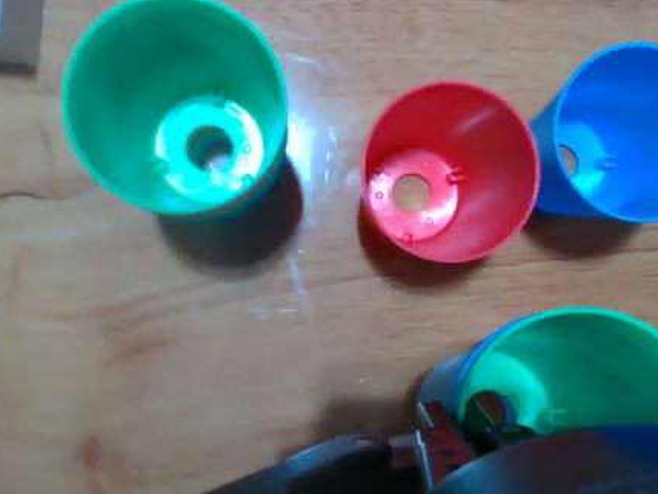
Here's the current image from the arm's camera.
Between the point at column 82, row 82 and the point at column 494, row 176, the one that lies farther from the camera is the point at column 494, row 176.
The distance between the camera and the point at column 434, row 303 comes out to 38.2 centimetres.
In camera coordinates, the point at column 237, row 339 has a depth of 38.0 centimetres.
